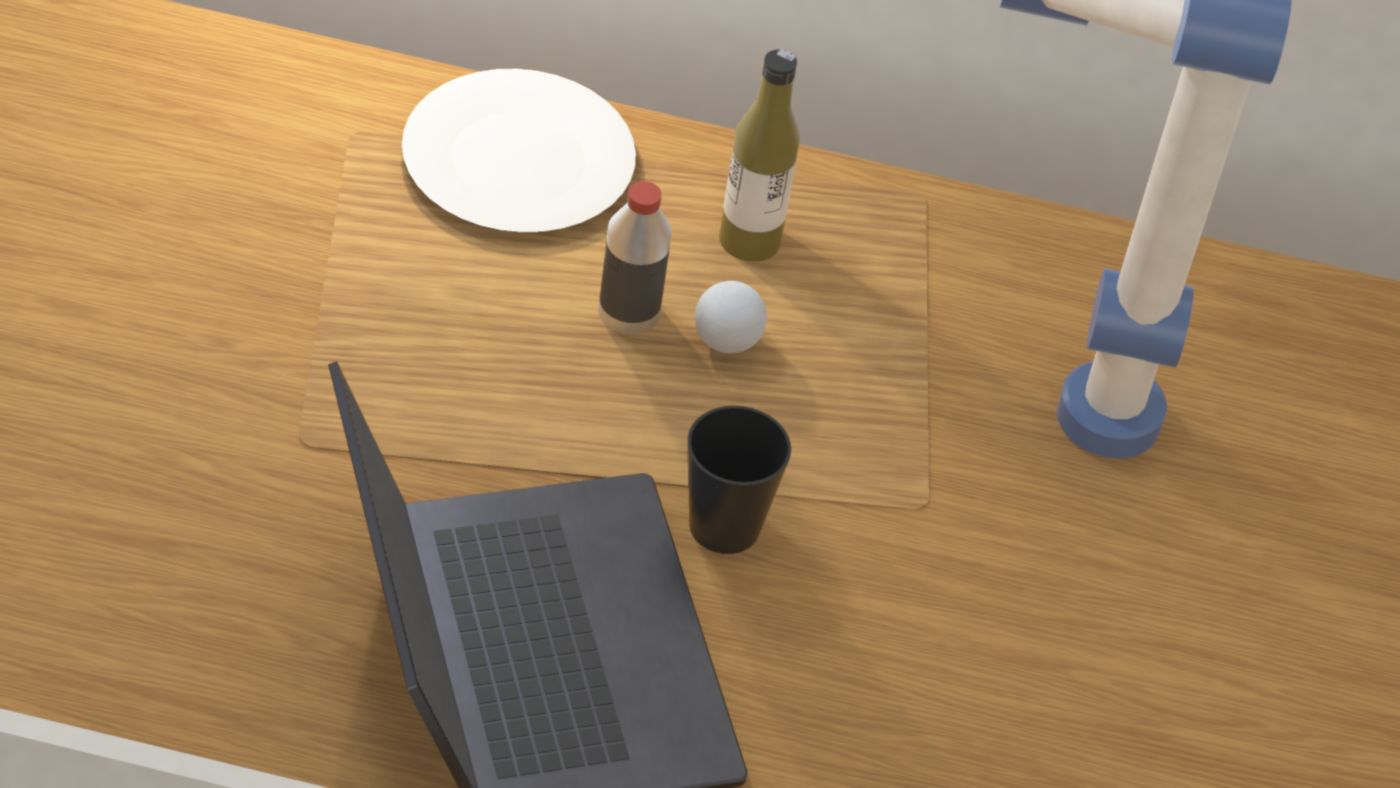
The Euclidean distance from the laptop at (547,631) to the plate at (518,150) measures 0.59 meters.
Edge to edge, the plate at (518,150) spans 0.22 meters.
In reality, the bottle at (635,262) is 0.06 meters wide.
